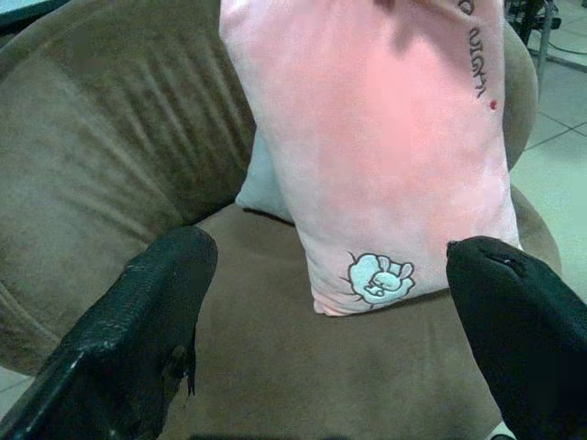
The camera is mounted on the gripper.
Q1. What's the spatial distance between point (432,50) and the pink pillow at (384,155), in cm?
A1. 9.8

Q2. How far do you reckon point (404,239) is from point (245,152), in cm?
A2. 36.0

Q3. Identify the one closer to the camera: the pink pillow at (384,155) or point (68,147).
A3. pink pillow at (384,155)

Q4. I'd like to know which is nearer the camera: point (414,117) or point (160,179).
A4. point (414,117)

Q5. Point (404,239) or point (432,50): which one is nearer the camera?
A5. point (432,50)

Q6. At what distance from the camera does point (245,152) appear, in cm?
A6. 66.1

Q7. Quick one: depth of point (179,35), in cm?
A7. 57.6

